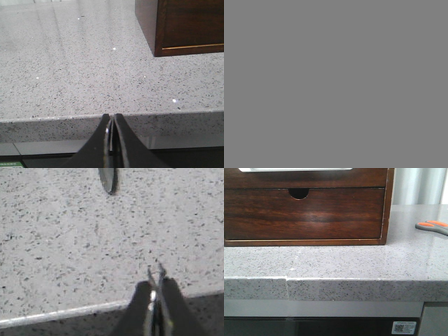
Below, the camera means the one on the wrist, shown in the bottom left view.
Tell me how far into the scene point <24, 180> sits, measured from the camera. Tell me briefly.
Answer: Depth: 0.266 metres.
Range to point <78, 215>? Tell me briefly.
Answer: I'd estimate 0.224 metres.
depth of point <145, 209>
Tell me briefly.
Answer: That's 0.216 metres.
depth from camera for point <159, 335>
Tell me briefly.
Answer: Point <159, 335> sits about 0.098 metres away.
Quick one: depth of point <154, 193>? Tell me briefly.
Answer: About 0.225 metres from the camera.
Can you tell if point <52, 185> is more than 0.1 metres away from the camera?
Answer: yes
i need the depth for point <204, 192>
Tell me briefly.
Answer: The camera is 0.217 metres from point <204, 192>.
